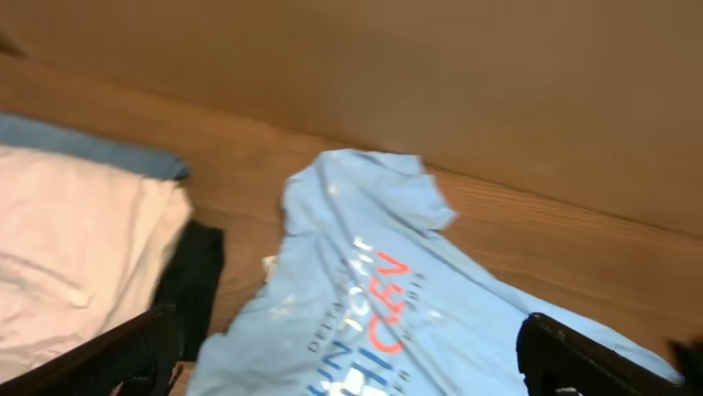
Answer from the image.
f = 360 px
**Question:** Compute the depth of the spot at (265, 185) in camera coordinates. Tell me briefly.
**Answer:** Relative to the camera, the spot at (265, 185) sits at a depth of 0.547 metres.

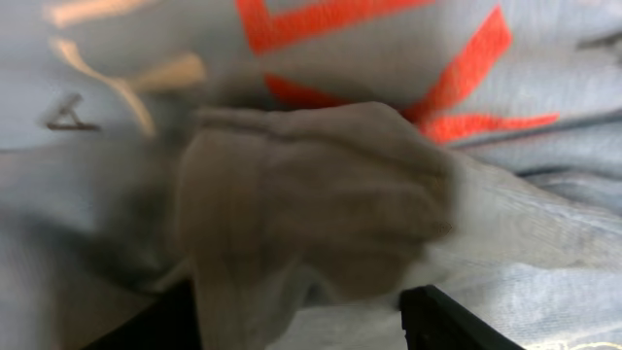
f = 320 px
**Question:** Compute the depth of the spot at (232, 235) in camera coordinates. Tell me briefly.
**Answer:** Relative to the camera, the spot at (232, 235) sits at a depth of 0.076 metres.

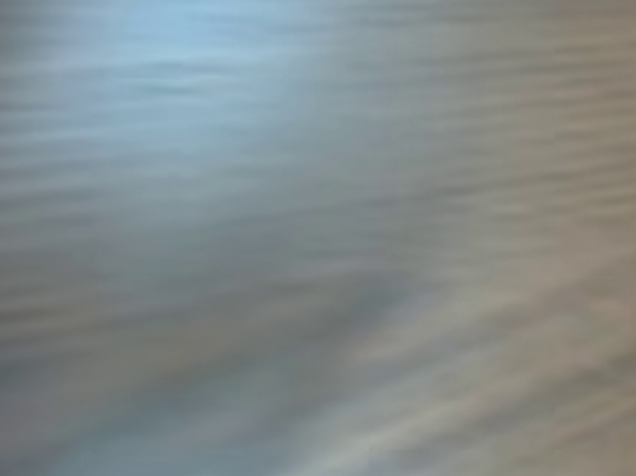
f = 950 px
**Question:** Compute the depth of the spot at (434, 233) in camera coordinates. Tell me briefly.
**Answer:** Relative to the camera, the spot at (434, 233) sits at a depth of 0.221 metres.

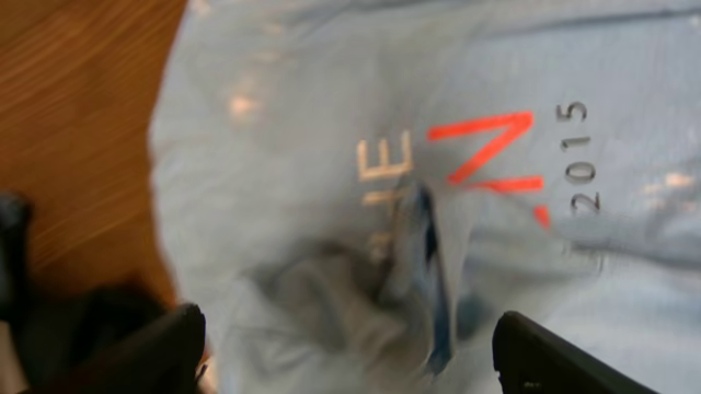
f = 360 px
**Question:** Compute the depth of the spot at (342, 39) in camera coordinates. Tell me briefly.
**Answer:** Relative to the camera, the spot at (342, 39) sits at a depth of 0.213 metres.

